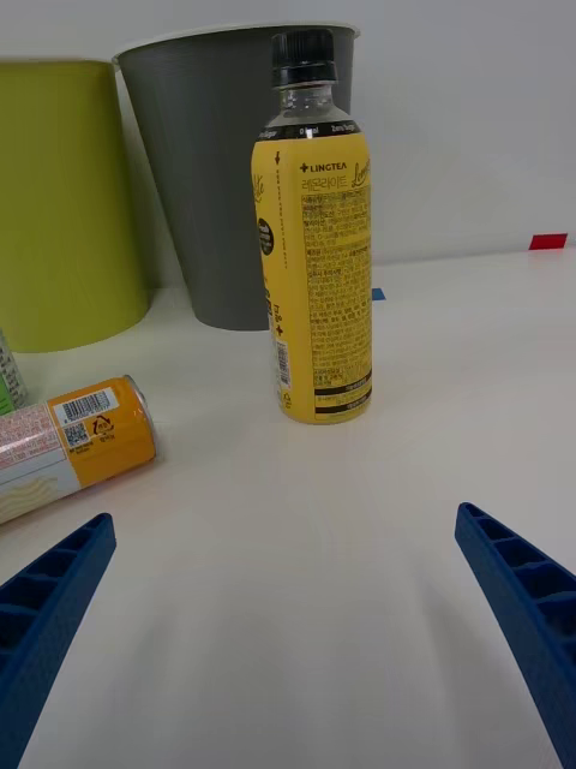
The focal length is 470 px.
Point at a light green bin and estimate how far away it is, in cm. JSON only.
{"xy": [66, 203], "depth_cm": 38.8}
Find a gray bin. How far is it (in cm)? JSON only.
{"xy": [216, 167], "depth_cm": 36.0}
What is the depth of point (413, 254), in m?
0.586
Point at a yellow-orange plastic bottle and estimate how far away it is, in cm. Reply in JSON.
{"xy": [316, 228], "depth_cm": 23.4}
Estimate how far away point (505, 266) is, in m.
0.542
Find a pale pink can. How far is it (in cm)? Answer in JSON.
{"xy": [73, 443], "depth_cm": 23.8}
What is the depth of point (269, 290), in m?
0.268
